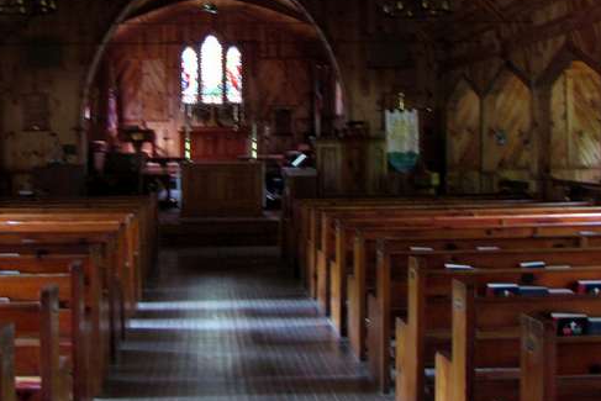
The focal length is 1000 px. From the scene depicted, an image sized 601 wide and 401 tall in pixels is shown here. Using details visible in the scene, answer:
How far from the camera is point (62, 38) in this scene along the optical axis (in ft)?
67.0

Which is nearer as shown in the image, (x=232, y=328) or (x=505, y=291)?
(x=505, y=291)

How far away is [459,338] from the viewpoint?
4.66m

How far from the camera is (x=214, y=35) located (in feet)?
93.7

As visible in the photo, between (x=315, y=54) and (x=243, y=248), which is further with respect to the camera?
(x=315, y=54)

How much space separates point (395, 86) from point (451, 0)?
321 cm

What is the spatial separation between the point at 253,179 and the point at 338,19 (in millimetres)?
5001

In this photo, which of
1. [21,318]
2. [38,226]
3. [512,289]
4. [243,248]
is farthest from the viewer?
[243,248]

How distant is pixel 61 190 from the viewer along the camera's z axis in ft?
60.7

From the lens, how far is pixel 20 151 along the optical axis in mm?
20463

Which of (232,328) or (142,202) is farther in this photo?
(142,202)

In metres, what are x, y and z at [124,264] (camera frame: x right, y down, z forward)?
(-1.57, 0.57, 8.84)

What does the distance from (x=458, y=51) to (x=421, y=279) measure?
15.3 metres

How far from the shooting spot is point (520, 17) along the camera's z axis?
16.5m

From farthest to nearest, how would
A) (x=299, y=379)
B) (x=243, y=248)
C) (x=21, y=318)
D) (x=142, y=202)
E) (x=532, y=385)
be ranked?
(x=243, y=248) > (x=142, y=202) > (x=299, y=379) > (x=21, y=318) > (x=532, y=385)

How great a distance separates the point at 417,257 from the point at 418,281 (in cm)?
34

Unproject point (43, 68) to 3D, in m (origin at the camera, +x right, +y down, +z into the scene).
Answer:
(-5.38, -2.76, 20.54)

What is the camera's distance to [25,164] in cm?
2044

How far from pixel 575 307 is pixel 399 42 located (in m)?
16.9

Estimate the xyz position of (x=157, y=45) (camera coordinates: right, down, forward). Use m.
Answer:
(-4.13, -4.49, 28.48)

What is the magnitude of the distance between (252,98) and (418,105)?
27.7ft

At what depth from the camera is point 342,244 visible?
331 inches

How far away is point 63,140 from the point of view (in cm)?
2058
